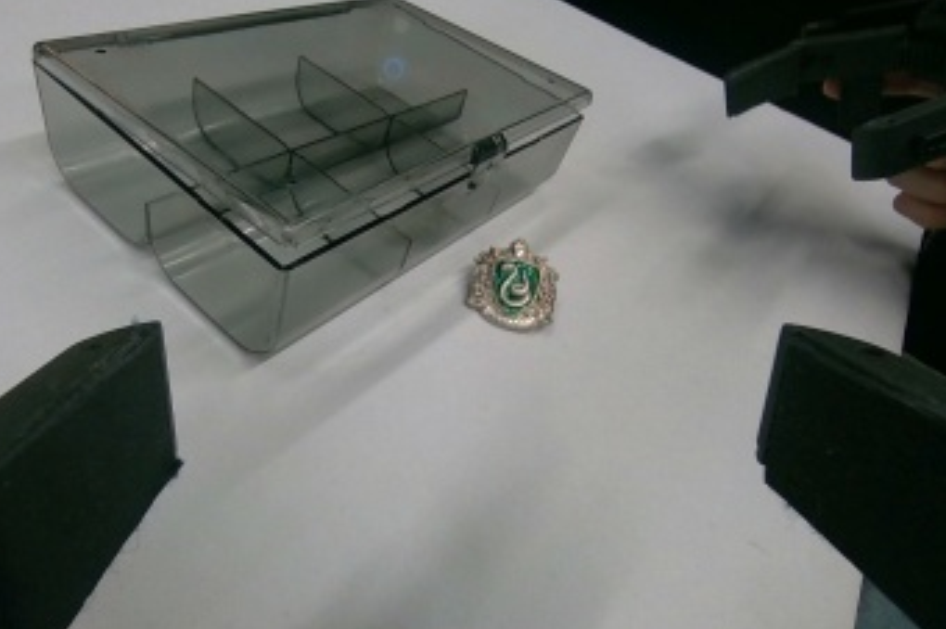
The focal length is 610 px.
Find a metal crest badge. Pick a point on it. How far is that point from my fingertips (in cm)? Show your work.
Where the fingertips would meet: pixel (463, 343), depth: about 11.4 cm
Metal crest badge: pixel (513, 288), depth: about 23.3 cm
Ahead = object depth - fingertip depth = 23.3 - 11.4 = 11.9 cm
Right of the fingertips: about 2.9 cm
Down from the fingertips: about -1.3 cm
Straight-line distance = sqrt(ahead^2 + right^2 + down^2) = sqrt(11.9^2 + 2.9^2 + (-1.3)^2) = 12.3 cm
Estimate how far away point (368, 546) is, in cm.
15.9
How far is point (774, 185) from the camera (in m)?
0.393
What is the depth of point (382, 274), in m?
0.218
